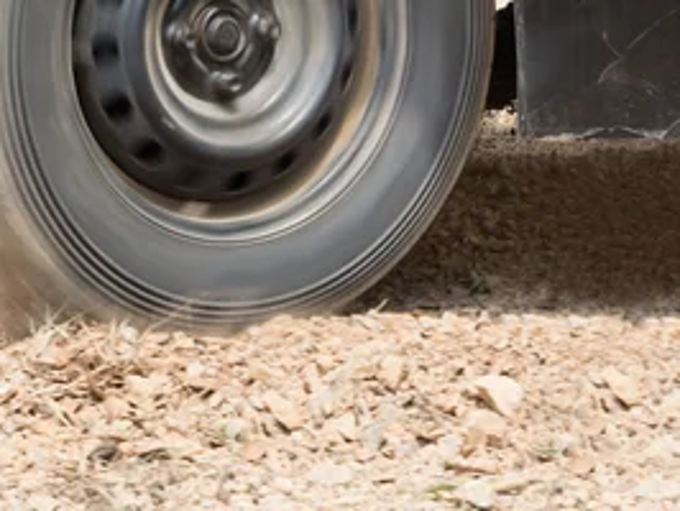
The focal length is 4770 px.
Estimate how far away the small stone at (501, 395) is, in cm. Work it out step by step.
Opposite edges: (476, 378), (520, 407)
True size ≈ 7.9 cm
Size in the image = √((520 − 476)² + (407 − 378)²) = 53 px
Distance = focal length × true size ÷ size in the image = 4770 × 7.9 ÷ 53 = 711.0 cm
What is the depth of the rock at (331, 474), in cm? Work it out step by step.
Opposite edges: (305, 474), (357, 474)
True size ≈ 7.3 cm
Size in the image = 357 − 305 = 52 px
Distance = focal length × true size ÷ size in the image = 4770 × 7.3 ÷ 52 = 669.6 cm
